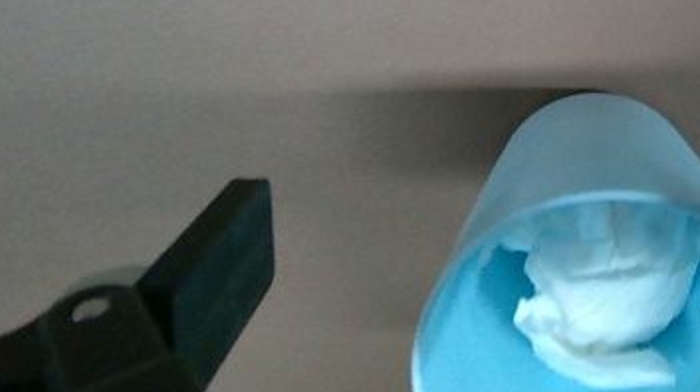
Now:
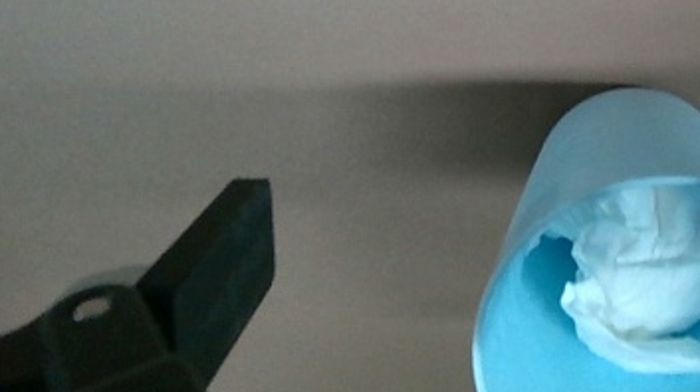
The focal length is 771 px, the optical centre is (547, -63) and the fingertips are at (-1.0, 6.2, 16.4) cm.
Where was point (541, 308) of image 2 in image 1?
[496, 322]
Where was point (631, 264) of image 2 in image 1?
[586, 277]
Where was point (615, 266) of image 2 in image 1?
[570, 279]
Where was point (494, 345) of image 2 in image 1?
[440, 363]
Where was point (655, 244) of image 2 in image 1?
[611, 256]
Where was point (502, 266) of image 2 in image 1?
[448, 280]
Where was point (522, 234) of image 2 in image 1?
[470, 248]
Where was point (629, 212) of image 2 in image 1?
[583, 225]
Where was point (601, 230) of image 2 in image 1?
[555, 243]
